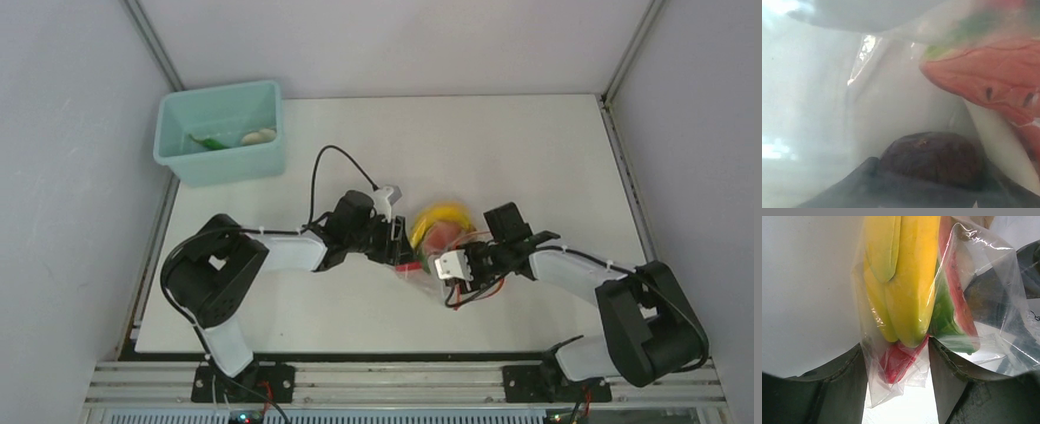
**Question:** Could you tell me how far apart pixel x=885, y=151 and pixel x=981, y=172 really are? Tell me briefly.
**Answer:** That's roughly 4.3 cm.

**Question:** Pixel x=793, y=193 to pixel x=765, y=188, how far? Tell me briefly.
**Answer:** It's about 1.2 cm.

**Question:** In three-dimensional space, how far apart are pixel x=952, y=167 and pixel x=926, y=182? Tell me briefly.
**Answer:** About 1.3 cm, straight-line.

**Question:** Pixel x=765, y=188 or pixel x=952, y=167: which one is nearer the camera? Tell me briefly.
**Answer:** Going with pixel x=952, y=167.

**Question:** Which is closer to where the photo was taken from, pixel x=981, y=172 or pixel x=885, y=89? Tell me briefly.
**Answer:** Pixel x=981, y=172, by the look of it.

